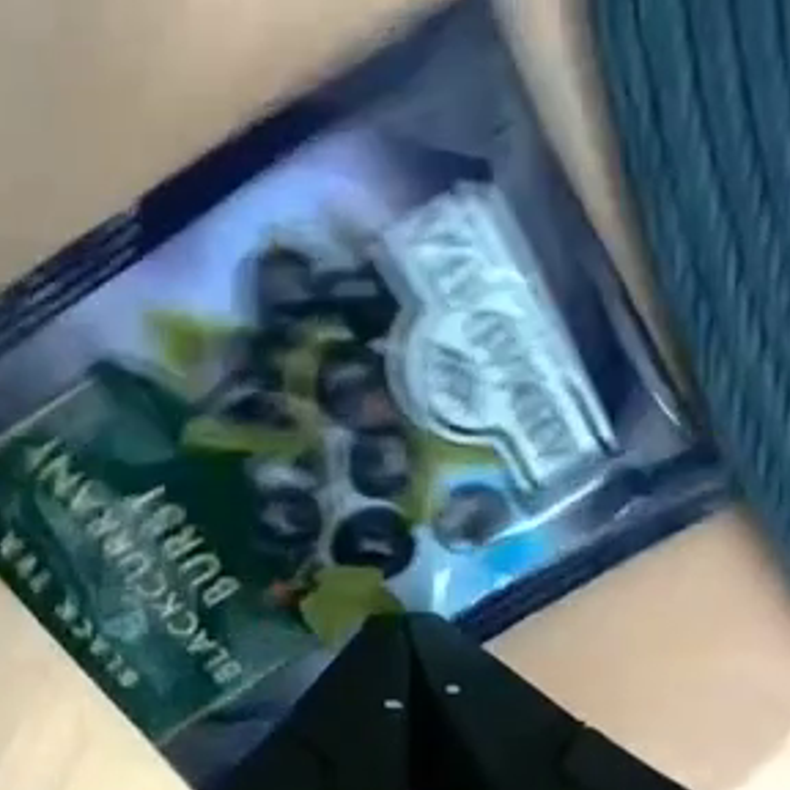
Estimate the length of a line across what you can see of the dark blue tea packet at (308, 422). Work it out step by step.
Physical size ≈ 7.4 cm
Edge pixels: (24, 599), (598, 244)
Size in the image = √((598 − 24)² + (599 − 244)²) = 675 px
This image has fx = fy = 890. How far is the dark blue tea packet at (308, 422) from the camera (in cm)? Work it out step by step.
Depth = focal length × physical size / size in the image = 890 × 7.4 / 675 = 9.8 cm
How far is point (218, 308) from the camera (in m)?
0.091
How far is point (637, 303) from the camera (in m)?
0.097
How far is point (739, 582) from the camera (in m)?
0.112
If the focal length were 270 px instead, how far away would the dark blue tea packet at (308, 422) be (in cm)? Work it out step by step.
Depth = focal length × physical size / size in the image = 270 × 7.4 / 675 = 3.0 cm
